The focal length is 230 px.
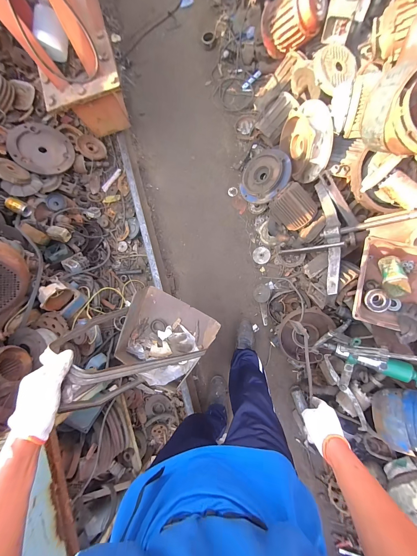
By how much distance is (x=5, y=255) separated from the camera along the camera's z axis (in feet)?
2.834

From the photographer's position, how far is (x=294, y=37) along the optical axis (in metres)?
1.055

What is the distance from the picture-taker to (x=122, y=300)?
4.263 ft

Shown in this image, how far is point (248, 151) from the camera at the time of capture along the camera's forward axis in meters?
1.319

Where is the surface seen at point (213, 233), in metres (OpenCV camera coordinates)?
(0.031, -0.257, 1.330)

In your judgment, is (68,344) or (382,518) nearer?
(382,518)

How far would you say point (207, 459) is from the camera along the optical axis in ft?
1.689

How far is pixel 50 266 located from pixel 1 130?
69.0 cm

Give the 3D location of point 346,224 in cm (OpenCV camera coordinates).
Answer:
(63.3, -24.4, 105.9)

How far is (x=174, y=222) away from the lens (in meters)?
1.356

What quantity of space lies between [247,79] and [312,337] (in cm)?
148.7

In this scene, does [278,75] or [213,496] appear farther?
[278,75]

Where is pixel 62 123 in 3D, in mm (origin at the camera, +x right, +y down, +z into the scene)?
(-847, -896, 1340)

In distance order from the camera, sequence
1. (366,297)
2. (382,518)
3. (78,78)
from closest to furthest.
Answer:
(382,518)
(366,297)
(78,78)

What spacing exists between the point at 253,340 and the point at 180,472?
789 millimetres

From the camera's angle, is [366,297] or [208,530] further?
[366,297]

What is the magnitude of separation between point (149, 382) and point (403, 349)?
0.948m

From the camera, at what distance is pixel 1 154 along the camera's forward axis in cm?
111.2

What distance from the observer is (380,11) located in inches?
38.03

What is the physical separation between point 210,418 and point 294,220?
0.988 metres

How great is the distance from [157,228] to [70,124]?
2.636 ft

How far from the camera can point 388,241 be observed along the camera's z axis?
2.958 ft

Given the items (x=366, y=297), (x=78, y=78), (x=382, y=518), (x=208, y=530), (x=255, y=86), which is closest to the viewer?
(x=208, y=530)
